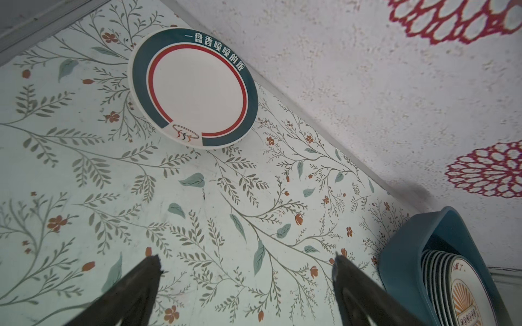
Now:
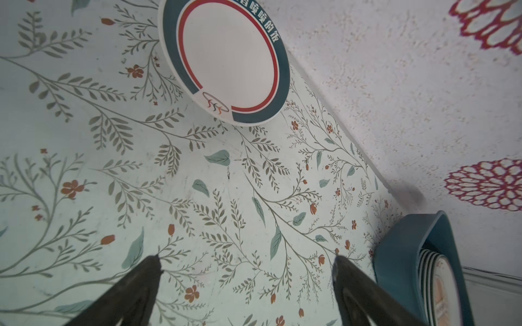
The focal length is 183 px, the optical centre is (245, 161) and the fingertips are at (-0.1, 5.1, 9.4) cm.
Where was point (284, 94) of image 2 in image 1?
[253, 114]
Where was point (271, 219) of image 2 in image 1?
[252, 233]
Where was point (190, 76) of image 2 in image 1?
[160, 113]
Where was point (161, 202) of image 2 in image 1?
[138, 227]
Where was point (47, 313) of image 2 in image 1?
out of view
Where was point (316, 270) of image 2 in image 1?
[309, 283]
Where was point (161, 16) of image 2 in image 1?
[130, 69]
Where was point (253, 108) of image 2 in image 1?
[224, 131]
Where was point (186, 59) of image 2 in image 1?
[156, 99]
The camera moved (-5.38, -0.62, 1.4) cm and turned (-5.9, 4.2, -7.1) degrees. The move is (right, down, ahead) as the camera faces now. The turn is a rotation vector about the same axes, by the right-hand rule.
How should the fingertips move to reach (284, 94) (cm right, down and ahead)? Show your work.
Same point in image 1: (253, 114)
Lens distortion: small
With the camera's turn undone = (253, 114) rotated by (5.9, -4.2, 7.1) degrees = (247, 94)
Shift in x = 247 - 284 = -37 px
Pixels from centre = 247 - 245 = 2 px
Depth = (focal length * move right - pixels from centre * move ahead) / shift = (183 * (-5.38) - 2 * 1.4) / (-37) = (-984.54 - 2.8) / (-37) = -987.34 / (-37) = 26.7 cm
Right of the camera ~ 5.7 cm
Down from the camera ~ -9.2 cm
Offset = (right, down, depth) - fingertips = (5.7, -9.2, 26.7) - (-0.1, 5.1, 9.4) = (5.8, -14.3, 17.3) cm
Is that point where the fingertips would close? no
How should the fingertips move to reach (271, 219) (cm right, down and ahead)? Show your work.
Same point in image 1: (252, 233)
Lens distortion: small
With the camera's turn undone = (252, 233) rotated by (5.9, -4.2, 7.1) degrees = (231, 212)
Shift in x = 231 - 271 = -40 px
Pixels from centre = 231 - 245 = -14 px
Depth = (focal length * move right - pixels from centre * move ahead) / shift = (183 * (-5.38) - (-14) * 1.4) / (-40) = (-984.54 - (-19.6)) / (-40) = -964.94 / (-40) = 24.1 cm
Right of the camera ~ 3.4 cm
Down from the camera ~ 7.1 cm
Offset = (right, down, depth) - fingertips = (3.4, 7.1, 24.1) - (-0.1, 5.1, 9.4) = (3.5, 2.0, 14.7) cm
Is that point where the fingertips would close? no
